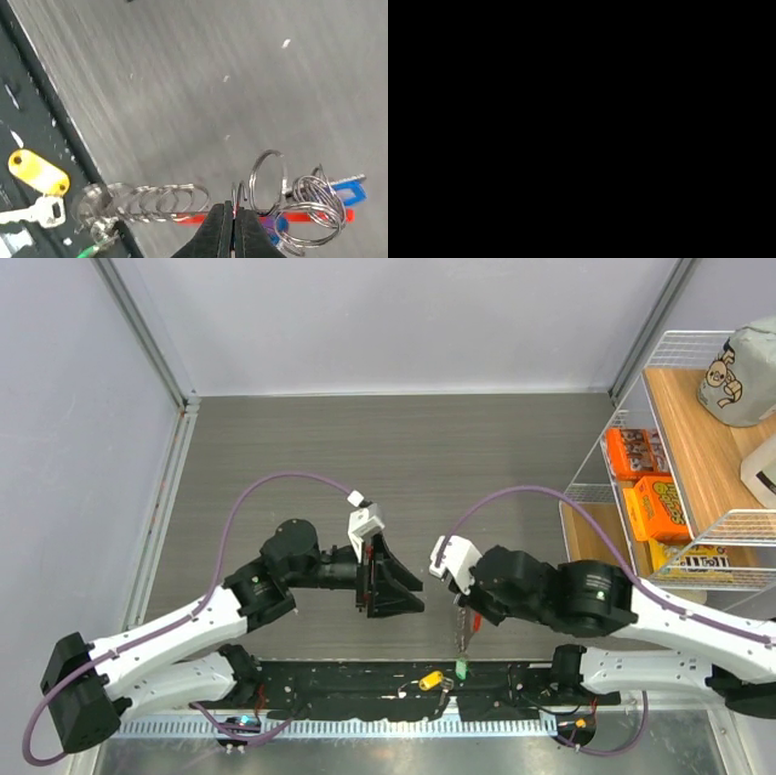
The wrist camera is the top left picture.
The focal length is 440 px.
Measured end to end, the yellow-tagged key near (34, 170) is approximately 5.0 centimetres.
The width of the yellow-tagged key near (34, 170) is 2.4 centimetres.
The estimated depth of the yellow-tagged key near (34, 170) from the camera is 33.2 centimetres.
